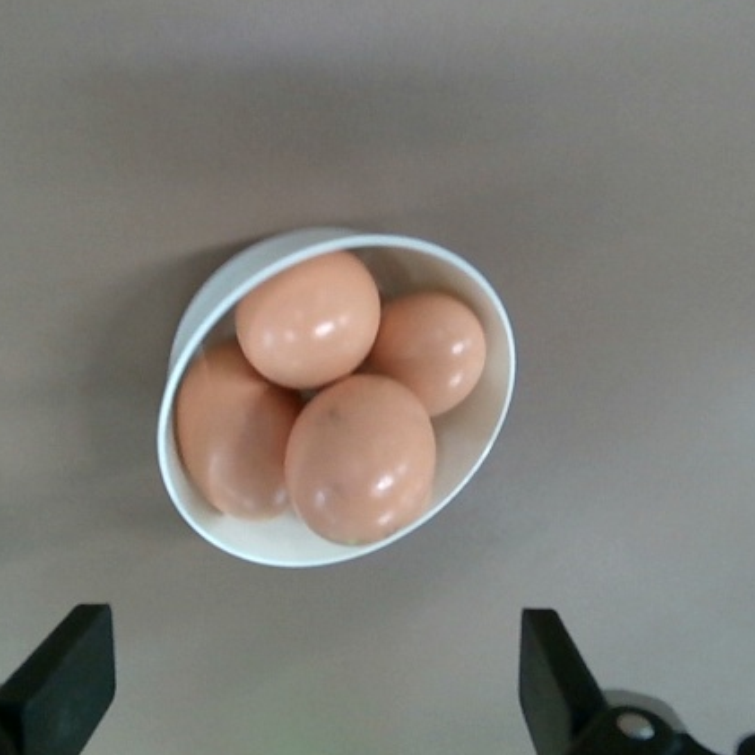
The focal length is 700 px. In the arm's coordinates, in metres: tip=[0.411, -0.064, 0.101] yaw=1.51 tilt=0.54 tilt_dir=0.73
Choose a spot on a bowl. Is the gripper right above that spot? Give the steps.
Bowl: at (488, 440)
Going straight down, the gripper lands at: (259, 494)
Error right in the image ≈ 0.085 m
Error up in the image ≈ -0.008 m, ignoring height (the point only appears above the landing spot because of the viewpoint)
Image right, in the arm's axes = (cos(yaw), sin(yaw)) = (cos(1.51), sin(1.51)) = (0.061, 0.998)
Image up, in the arm's axes = (-sin(yaw), cos(yaw)) = (-0.998, 0.061)
Move = error right × image right + error up × image up = 0.085 × (0.061, 0.998) + (-0.008) × (-0.998, 0.061) = (0.013, 0.084) m
New position = tip + move = (0.411, -0.064) + (0.013, 0.084) = (0.424, 0.020) m
Distance to move = √(0.013² + 0.084²) = 0.085 m
Lined up (within 0.02 m)? 0.085 ≥ 0.02, so no
